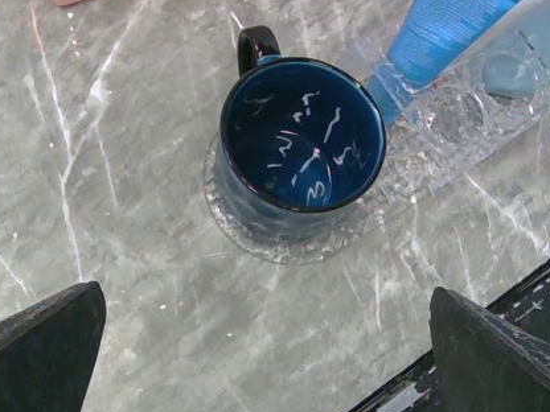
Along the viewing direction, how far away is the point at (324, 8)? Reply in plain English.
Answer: Roughly 43.4 centimetres.
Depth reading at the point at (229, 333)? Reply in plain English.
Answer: The depth is 35.4 centimetres.
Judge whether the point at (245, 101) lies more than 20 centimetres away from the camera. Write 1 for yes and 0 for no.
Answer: 1
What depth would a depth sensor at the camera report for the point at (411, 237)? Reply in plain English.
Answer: The camera is 39.3 centimetres from the point at (411, 237).
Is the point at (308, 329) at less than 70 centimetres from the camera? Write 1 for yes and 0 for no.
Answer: 1
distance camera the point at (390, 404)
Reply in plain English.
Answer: Approximately 35.7 centimetres.
